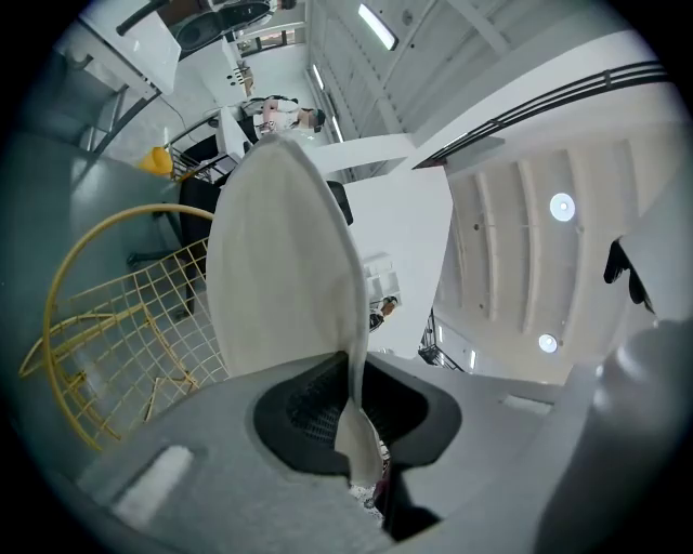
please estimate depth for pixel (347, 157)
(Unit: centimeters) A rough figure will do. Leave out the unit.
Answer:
158
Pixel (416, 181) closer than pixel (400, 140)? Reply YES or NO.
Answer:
NO
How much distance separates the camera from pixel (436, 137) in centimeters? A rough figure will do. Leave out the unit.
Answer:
141
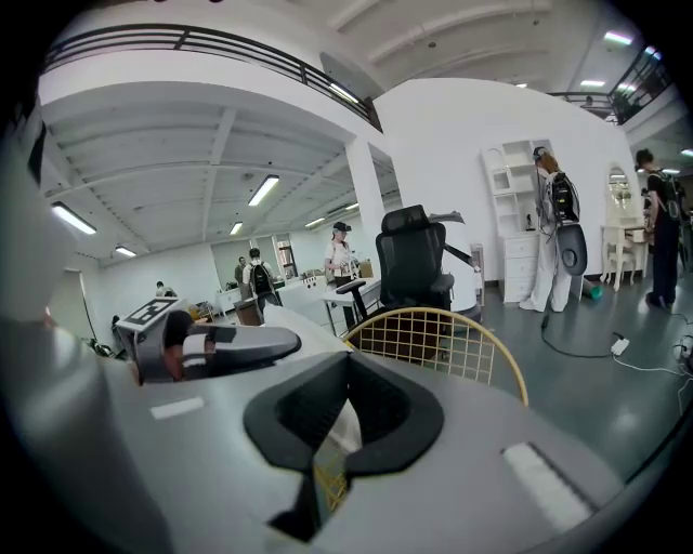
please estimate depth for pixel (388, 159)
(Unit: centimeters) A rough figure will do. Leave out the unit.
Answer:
254
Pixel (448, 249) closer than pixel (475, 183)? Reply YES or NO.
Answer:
YES
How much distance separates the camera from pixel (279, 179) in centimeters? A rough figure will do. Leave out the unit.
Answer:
284
